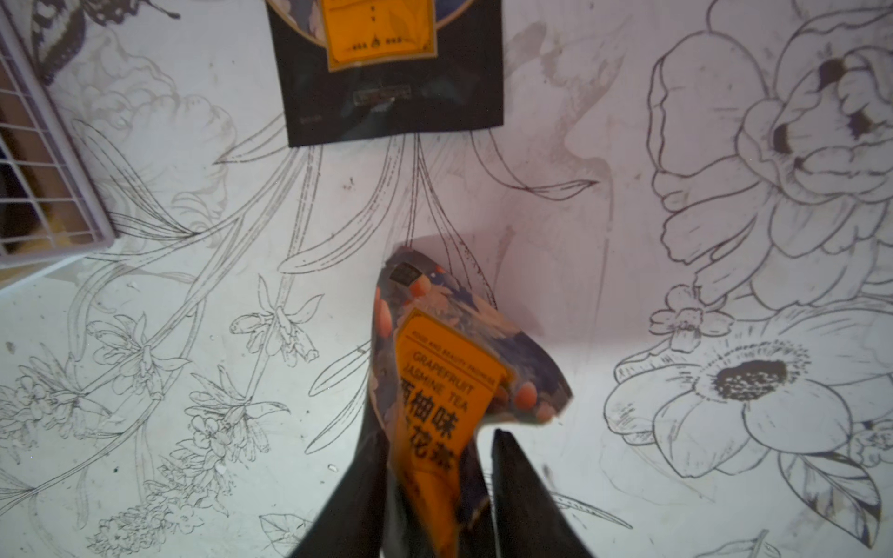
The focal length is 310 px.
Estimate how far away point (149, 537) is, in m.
0.176
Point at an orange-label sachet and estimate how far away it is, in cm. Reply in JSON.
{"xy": [373, 29], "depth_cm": 9.9}
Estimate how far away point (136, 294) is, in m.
0.141
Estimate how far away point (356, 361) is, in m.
0.133
